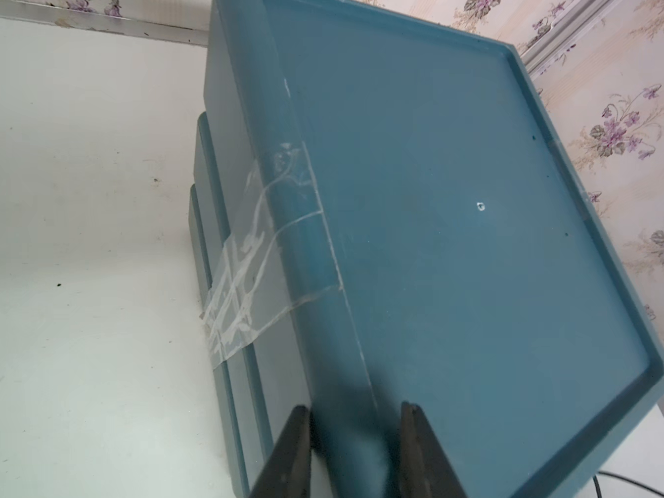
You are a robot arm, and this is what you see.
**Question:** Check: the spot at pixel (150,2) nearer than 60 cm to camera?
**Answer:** yes

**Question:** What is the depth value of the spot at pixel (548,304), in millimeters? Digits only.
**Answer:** 154

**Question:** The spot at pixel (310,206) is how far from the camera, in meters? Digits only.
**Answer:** 0.099

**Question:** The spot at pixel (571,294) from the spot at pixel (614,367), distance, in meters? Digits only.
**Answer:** 0.039

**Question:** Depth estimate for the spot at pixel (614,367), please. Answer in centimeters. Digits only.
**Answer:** 15.8

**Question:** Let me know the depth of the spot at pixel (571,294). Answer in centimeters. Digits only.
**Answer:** 16.3

